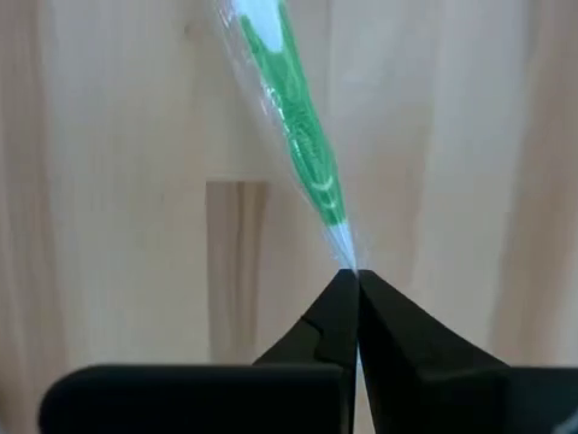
I want to know how far the green toothbrush at pixel (295, 115) is from the camera. Use metres. -> about 0.146 m
How far apart, point to point, are the green toothbrush at pixel (295, 115) and point (198, 153) in metres? -> about 0.038 m
I'd like the distance from the camera to point (198, 153). Use metres. -> about 0.145 m
the depth at point (254, 238) in metres? -> about 0.155 m
what depth is point (328, 29) at
Use metres. -> about 0.140 m
Work out whether point (541, 336) or point (361, 64) is the more distant one. -> point (541, 336)
So how far away from us is point (220, 230) in this picture in metres? -> about 0.153 m
